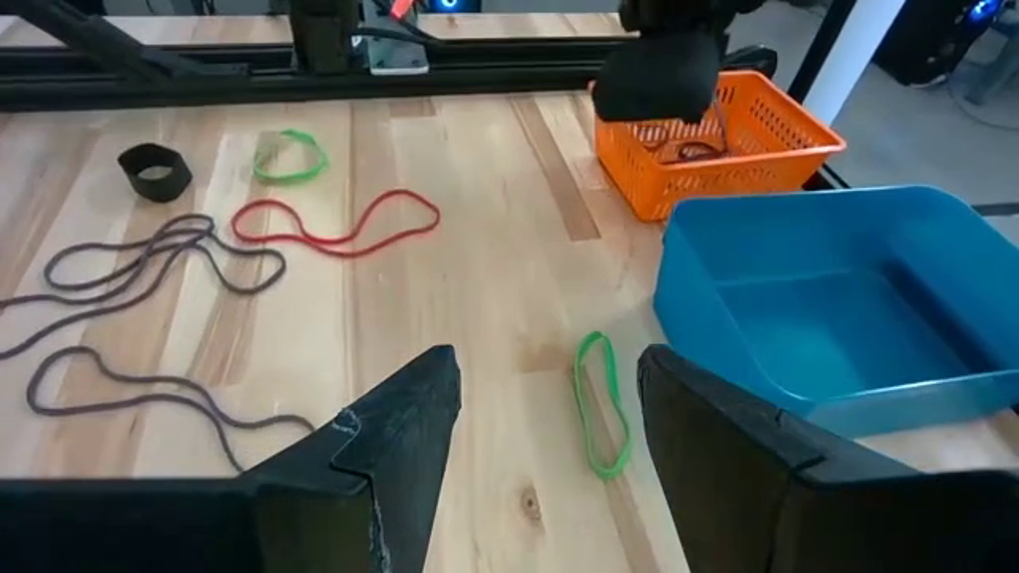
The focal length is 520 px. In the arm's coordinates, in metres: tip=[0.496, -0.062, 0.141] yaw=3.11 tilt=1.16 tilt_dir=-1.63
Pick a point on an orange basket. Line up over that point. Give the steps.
Orange basket: pixel (769, 118)
Spot straight below the gripper: below the image
Error right in the image ≈ 0.199 m
Error up in the image ≈ 0.315 m
Image right, in the arm's axes = (cos(yaw), sin(yaw)) = (cos(3.11), sin(3.11)) = (-1.000, 0.032)
Image up, in the arm's axes = (-sin(yaw), cos(yaw)) = (-0.032, -1.000)
Move = error right × image right + error up × image up = 0.199 × (-1.000, 0.032) + 0.315 × (-0.032, -1.000) = (-0.209, -0.309) m
Target = tip + move = (0.496, -0.062) + (-0.209, -0.309) = (0.287, -0.371) m
Length of the move = √((-0.209)² + (-0.309)²) = 0.373 m
Lined up already (within 0.02 m)? 0.373 ≥ 0.02, so no
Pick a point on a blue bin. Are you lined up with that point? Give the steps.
Blue bin: pixel (836, 295)
Spot straight below the gripper: below the image
Error right in the image ≈ 0.209 m
Error up in the image ≈ 0.168 m
Image right, in the arm's axes = (cos(yaw), sin(yaw)) = (cos(3.11), sin(3.11)) = (-1.000, 0.032)
Image up, in the arm's axes = (-sin(yaw), cos(yaw)) = (-0.032, -1.000)
Move = error right × image right + error up × image up = 0.209 × (-1.000, 0.032) + 0.168 × (-0.032, -1.000) = (-0.214, -0.161) m
Target = tip + move = (0.496, -0.062) + (-0.214, -0.161) = (0.282, -0.223) m
Length of the move = √((-0.214)² + (-0.161)²) = 0.268 m
Lined up (within 0.02 m)? 0.268 ≥ 0.02, so no
